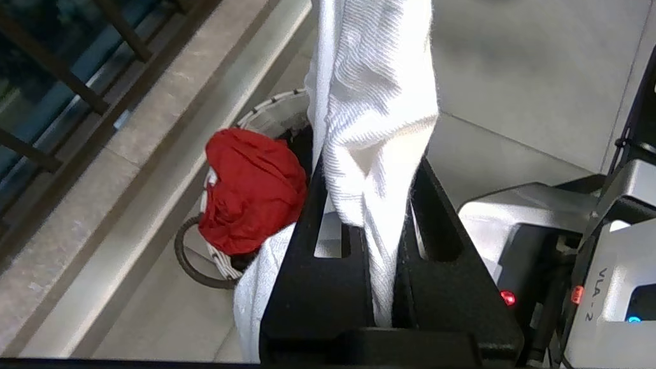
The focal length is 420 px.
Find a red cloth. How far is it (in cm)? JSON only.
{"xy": [256, 196], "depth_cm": 65.6}
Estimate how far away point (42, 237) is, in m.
0.739
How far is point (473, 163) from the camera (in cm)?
103.3
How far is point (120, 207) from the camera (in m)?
0.779
